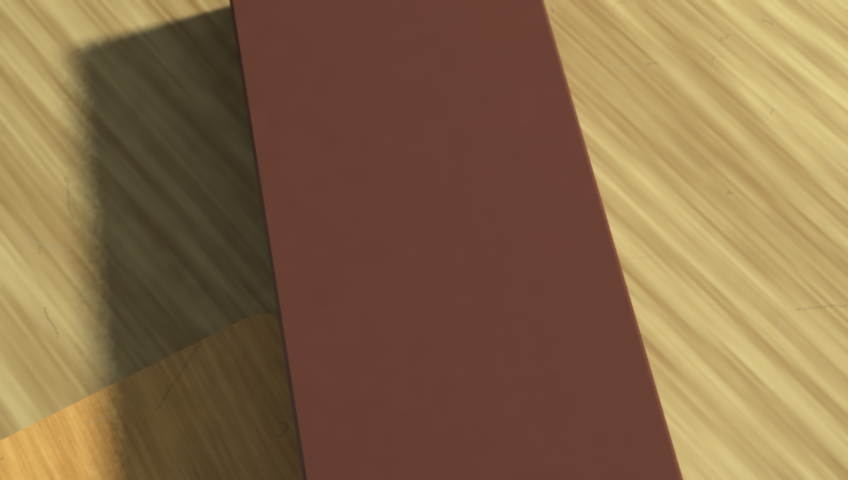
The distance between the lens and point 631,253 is 34.3 cm.
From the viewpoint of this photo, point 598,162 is 35.6 cm away.
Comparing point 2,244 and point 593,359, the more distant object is point 2,244.
